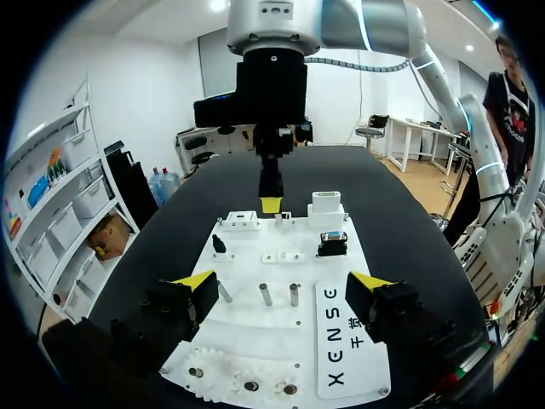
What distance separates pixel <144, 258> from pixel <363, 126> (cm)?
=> 320.4
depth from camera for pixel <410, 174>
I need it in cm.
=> 198.3
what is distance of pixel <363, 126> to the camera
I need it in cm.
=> 257.8
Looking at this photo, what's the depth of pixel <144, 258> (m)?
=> 0.266
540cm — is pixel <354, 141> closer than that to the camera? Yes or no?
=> yes
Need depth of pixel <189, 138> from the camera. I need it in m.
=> 2.369
